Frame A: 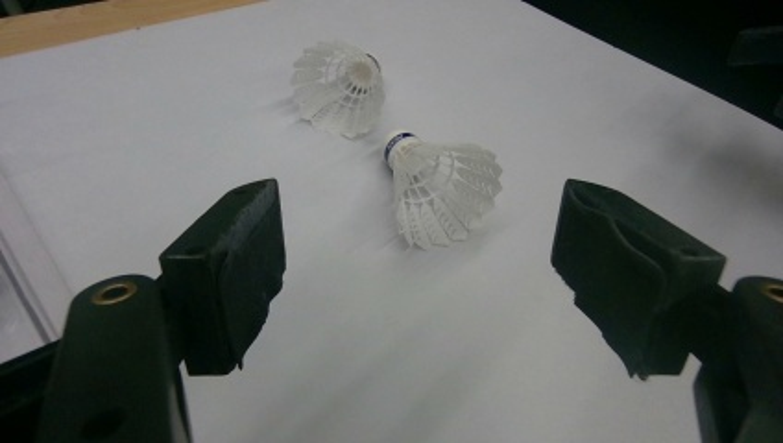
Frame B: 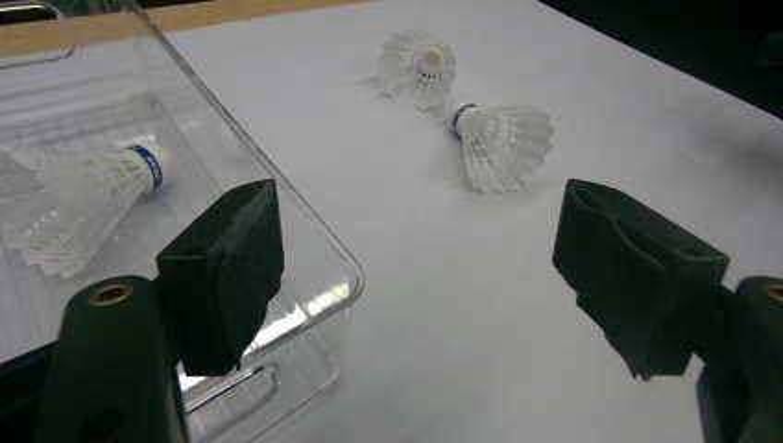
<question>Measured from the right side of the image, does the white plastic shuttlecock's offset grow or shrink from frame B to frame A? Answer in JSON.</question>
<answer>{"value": "grow"}</answer>
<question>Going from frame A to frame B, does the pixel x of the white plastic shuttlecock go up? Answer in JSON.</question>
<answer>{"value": "yes"}</answer>
